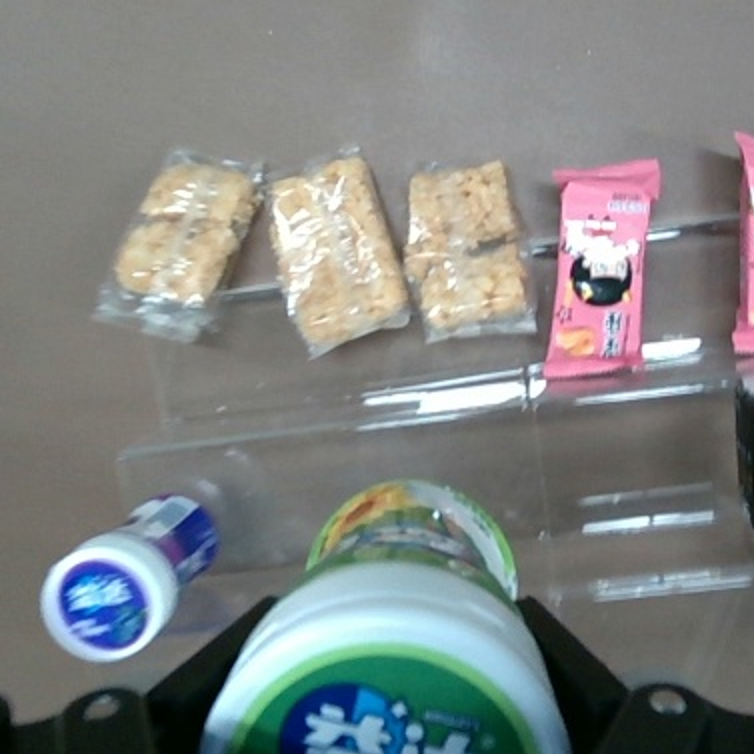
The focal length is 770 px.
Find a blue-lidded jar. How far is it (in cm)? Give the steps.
Position in the image: (113, 593)
Edges: (57, 639), (211, 518)
Span in pixels = √((211 − 57)² + (639 − 518)²) = 196 px
True span ≈ 9.5 cm
Depth = focal length × true span / span in pixels = 770 × 9.5 / 196 = 37.3 cm
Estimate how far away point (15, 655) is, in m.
0.54
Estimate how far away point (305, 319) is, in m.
0.46
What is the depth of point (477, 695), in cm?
10.2
